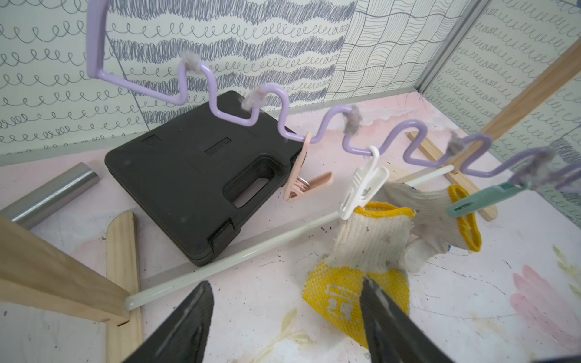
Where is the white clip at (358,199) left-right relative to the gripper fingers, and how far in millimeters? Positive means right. +63
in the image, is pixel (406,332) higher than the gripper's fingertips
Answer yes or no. no
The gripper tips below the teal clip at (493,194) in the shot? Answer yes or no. yes
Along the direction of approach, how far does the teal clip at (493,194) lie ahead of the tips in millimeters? 96
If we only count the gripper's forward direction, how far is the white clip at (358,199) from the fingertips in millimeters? 90
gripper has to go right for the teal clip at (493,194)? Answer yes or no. yes
